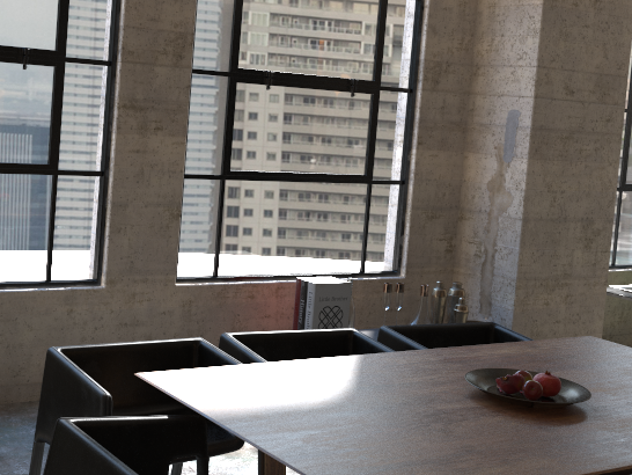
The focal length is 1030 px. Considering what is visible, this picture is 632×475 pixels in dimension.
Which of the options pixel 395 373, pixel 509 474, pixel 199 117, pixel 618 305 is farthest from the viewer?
pixel 618 305

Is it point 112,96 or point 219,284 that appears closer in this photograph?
point 112,96

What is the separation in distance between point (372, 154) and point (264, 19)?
1228 mm

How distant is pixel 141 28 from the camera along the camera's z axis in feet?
18.6

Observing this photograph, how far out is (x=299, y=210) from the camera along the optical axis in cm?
659

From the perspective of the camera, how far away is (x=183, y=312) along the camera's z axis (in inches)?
241

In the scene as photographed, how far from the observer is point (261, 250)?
6.46m

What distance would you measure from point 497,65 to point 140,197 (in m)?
2.70

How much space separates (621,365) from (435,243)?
2.84 m

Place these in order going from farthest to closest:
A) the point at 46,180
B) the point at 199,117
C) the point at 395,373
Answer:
the point at 199,117 > the point at 46,180 > the point at 395,373

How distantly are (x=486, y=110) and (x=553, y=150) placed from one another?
1.70ft

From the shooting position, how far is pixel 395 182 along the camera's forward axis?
23.0 feet

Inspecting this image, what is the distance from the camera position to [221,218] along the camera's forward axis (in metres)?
6.24

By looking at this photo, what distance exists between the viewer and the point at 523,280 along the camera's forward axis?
6.97m

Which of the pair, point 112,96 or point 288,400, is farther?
point 112,96

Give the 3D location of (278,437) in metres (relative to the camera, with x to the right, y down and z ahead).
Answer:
(-0.11, 0.59, 3.09)

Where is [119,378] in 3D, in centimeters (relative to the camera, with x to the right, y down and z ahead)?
(-78, 56, 408)

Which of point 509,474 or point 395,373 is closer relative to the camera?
point 509,474

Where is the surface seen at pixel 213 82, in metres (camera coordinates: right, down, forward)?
(-0.61, -0.92, 6.07)

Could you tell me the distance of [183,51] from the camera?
5.84 m

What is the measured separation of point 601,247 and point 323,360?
3.88 m

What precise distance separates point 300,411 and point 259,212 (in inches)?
124

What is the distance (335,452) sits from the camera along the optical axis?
3.01m
